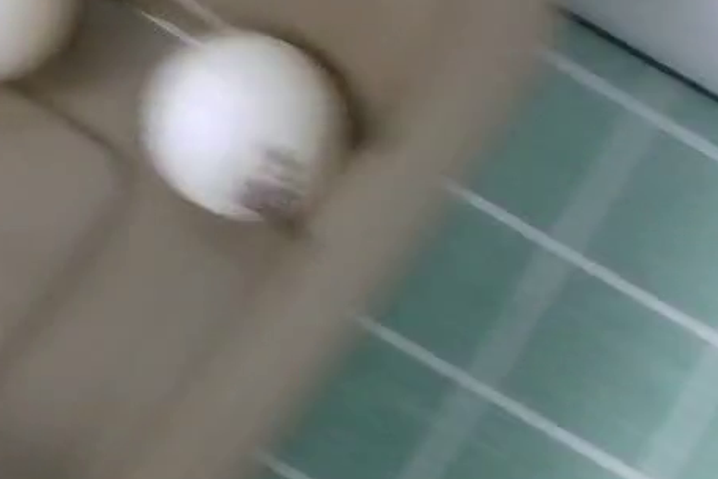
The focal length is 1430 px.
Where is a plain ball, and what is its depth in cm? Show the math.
Location: (241, 111)
Opposite edges: (144, 126), (347, 126)
Apparent size = 347 - 144 = 203 px
Physical size ≈ 4.3 cm
Distance = focal length * physical size / apparent size = 1430 * 4.3 / 203 = 30.3 cm
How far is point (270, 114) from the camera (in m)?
0.290
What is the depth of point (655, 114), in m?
0.345
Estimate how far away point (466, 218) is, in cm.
33.6
